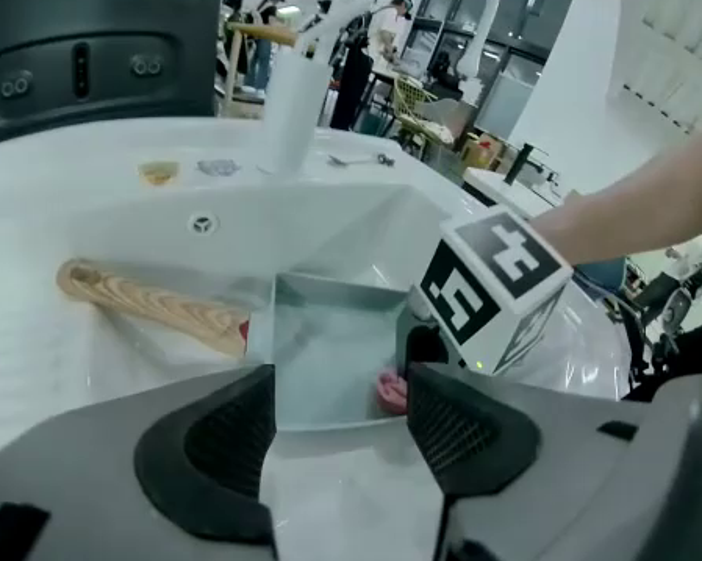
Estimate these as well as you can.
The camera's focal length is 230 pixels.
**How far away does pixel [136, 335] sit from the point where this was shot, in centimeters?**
I'd estimate 18.7cm.

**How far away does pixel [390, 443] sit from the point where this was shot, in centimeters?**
I'd estimate 23.8cm.

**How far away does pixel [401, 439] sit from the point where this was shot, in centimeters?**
I'd estimate 24.2cm.

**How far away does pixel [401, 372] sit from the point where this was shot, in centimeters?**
I'd estimate 26.5cm.

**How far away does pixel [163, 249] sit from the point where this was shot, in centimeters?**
I'd estimate 17.8cm.

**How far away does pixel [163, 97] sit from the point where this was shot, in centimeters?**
I'd estimate 28.6cm.

